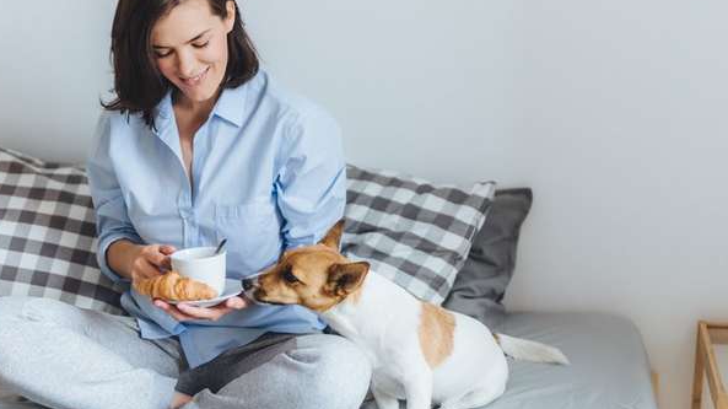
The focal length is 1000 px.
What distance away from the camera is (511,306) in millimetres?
2379

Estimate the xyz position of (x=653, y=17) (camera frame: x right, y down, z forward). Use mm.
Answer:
(617, -398, 2154)

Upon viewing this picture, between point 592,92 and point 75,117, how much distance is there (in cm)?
123

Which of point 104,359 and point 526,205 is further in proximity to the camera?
point 526,205

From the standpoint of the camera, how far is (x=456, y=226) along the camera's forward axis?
219 cm

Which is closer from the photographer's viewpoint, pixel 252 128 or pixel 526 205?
pixel 252 128

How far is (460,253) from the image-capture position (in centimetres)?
218

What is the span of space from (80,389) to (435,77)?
1.06 metres

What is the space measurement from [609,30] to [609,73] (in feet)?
0.30

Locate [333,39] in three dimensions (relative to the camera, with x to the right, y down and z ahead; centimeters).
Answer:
(-7, -38, 228)

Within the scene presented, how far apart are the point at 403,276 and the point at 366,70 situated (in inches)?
19.6

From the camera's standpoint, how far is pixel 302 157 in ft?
5.97

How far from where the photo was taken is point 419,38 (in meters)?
2.25

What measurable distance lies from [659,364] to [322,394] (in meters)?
1.04

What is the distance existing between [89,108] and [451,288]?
983mm

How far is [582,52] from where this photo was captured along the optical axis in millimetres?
2196

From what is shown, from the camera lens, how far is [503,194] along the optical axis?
2.28 m

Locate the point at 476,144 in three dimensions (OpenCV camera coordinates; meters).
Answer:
(0.26, -0.14, 2.30)

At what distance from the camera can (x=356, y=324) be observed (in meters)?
1.70

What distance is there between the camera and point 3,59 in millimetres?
2406

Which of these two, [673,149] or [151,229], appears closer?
[151,229]
